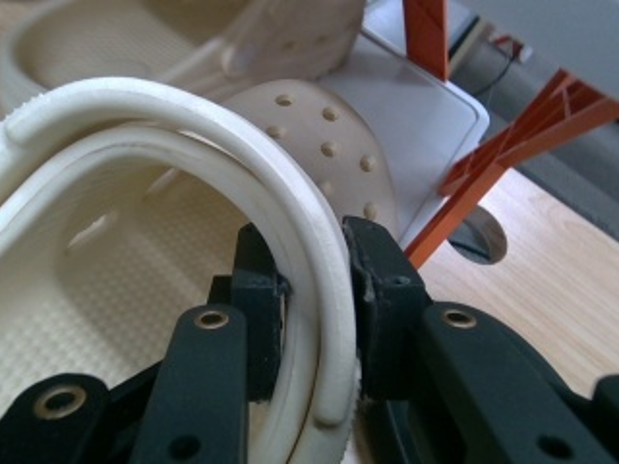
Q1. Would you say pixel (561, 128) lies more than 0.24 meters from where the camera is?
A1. no

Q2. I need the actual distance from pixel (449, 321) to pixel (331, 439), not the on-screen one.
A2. 0.031 meters

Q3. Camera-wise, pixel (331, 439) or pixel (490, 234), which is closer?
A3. pixel (331, 439)

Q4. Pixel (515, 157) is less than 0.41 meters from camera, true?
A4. yes

